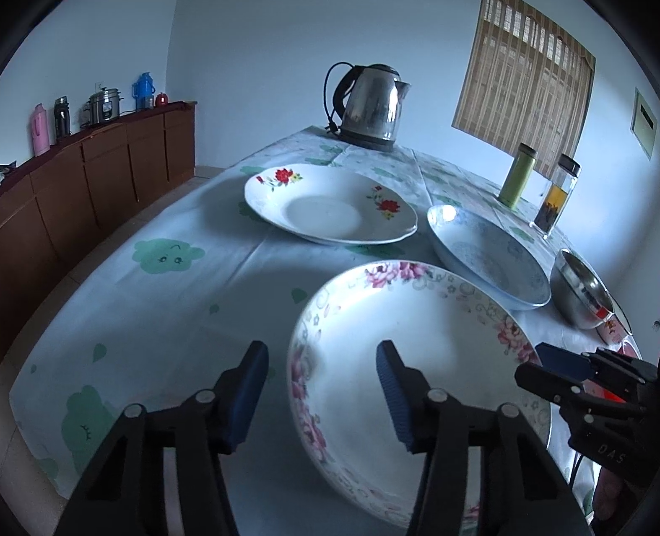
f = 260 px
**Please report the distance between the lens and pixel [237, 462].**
88 millimeters

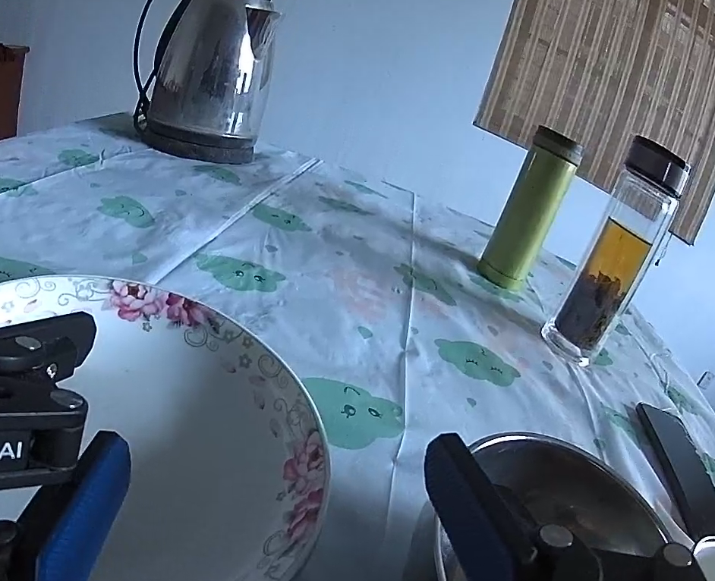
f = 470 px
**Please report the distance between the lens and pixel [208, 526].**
146 millimeters

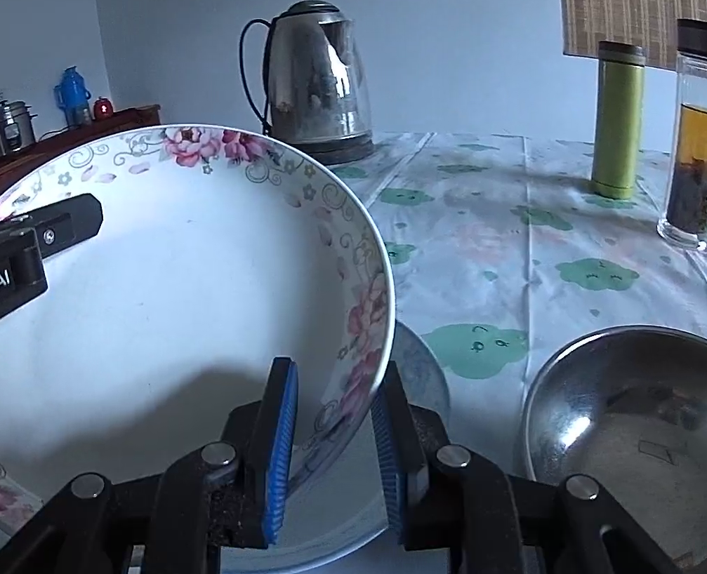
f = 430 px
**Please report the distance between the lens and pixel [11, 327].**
123 millimeters

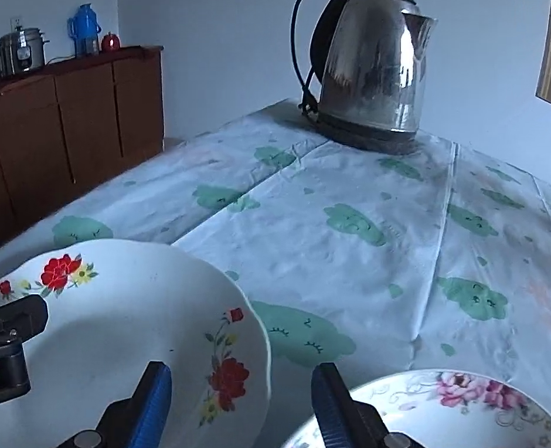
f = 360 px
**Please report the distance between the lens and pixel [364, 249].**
284 millimeters

